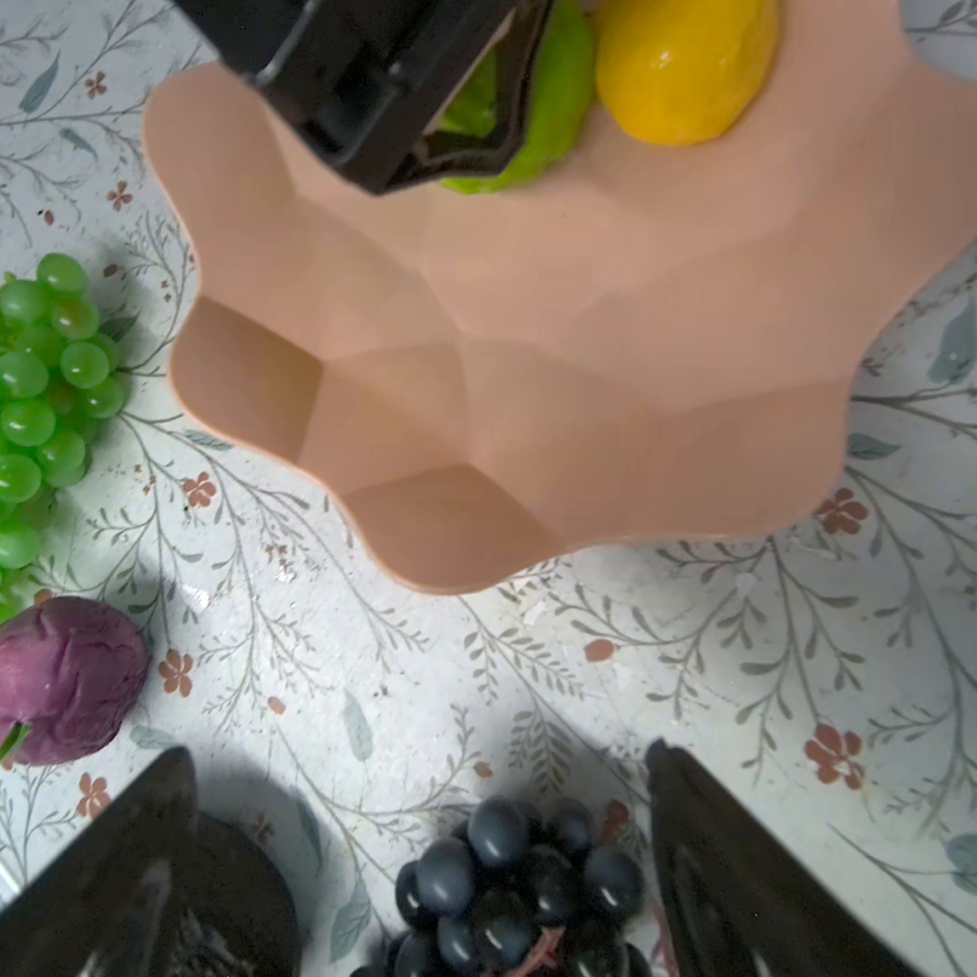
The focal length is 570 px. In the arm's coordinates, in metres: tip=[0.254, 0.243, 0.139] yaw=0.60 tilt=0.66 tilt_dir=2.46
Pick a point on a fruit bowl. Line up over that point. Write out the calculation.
Fruit bowl: pixel (550, 368)
Spot straight below the gripper: (497, 652)
Gap right in the picture ≈ 0.024 m
Gap up in the picture ≈ 0.100 m
Picture right, in the arm's axes = (cos(yaw), sin(yaw)) = (cos(0.60), sin(0.60)) = (0.825, 0.565)
Picture up, in the arm's axes = (-sin(yaw), cos(yaw)) = (-0.565, 0.825)
Move = gap right × picture right + gap up × picture up = 0.024 × (0.825, 0.565) + 0.100 × (-0.565, 0.825) = (-0.037, 0.096) m
Target = tip + move = (0.254, 0.243) + (-0.037, 0.096) = (0.217, 0.339) m
Length of the move = √((-0.037)² + 0.096²) = 0.103 m
Lined up before moving (within 0.02 m)? 0.103 ≥ 0.02, so no
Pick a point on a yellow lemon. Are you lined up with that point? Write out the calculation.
Yellow lemon: pixel (686, 21)
Spot straight below the gripper: (497, 652)
Gap right in the picture ≈ 0.067 m
Gap up in the picture ≈ 0.177 m
Picture right, in the arm's axes = (cos(yaw), sin(yaw)) = (cos(0.60), sin(0.60)) = (0.825, 0.565)
Picture up, in the arm's axes = (-sin(yaw), cos(yaw)) = (-0.565, 0.825)
Move = gap right × picture right + gap up × picture up = 0.067 × (0.825, 0.565) + 0.177 × (-0.565, 0.825) = (-0.045, 0.184) m
Target = tip + move = (0.254, 0.243) + (-0.045, 0.184) = (0.209, 0.427) m
Length of the move = √((-0.045)² + 0.184²) = 0.189 m
Lined up (within 0.02 m)? 0.189 ≥ 0.02, so no
